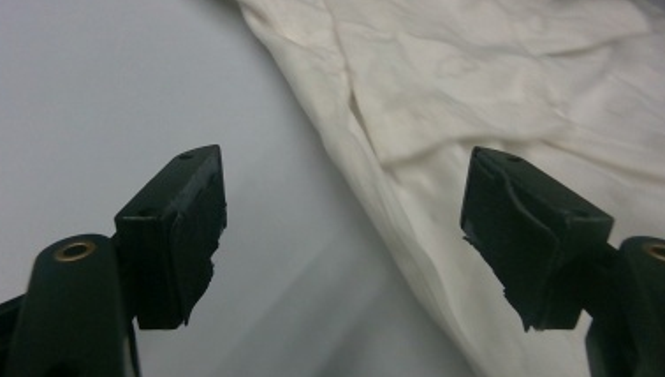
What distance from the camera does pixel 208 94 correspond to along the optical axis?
0.179m

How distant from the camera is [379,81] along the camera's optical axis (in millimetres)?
175

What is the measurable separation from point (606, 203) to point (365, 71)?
11.2cm

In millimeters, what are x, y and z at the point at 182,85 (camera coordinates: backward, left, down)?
(-181, 73, -50)

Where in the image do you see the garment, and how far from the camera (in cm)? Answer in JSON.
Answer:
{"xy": [489, 81], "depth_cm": 18.3}

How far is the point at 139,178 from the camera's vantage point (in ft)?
0.494

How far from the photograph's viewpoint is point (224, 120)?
0.559 ft

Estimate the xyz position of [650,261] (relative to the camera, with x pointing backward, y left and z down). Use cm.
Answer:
(-6.6, -5.4, 1.2)

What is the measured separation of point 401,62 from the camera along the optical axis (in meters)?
0.185

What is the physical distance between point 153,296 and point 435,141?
121 millimetres

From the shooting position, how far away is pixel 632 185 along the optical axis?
15.2cm

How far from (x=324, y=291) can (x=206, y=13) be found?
0.565 feet

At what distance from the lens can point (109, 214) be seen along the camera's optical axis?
0.141m

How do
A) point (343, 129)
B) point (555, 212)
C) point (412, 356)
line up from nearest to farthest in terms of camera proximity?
point (555, 212) → point (412, 356) → point (343, 129)

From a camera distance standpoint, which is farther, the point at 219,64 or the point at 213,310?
the point at 219,64

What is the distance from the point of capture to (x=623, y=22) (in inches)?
9.09

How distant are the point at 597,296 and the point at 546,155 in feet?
0.353

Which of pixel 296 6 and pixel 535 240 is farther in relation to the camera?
pixel 296 6
